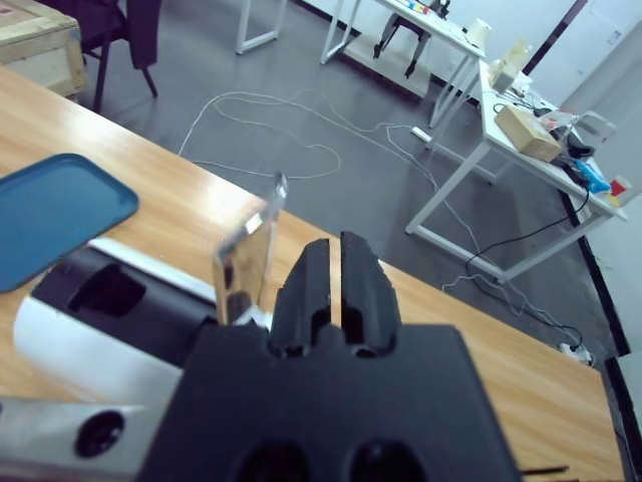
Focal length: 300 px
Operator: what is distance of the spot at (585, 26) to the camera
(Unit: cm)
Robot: 291.7 centimeters
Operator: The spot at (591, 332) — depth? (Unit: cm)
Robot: 205.3 centimeters
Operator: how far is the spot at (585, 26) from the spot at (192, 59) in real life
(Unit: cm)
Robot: 383.5 centimeters
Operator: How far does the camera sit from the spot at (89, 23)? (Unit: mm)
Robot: 1153 millimeters
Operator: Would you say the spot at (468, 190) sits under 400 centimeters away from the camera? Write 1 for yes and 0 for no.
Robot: 1
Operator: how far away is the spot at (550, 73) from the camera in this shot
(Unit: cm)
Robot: 330.4 centimeters
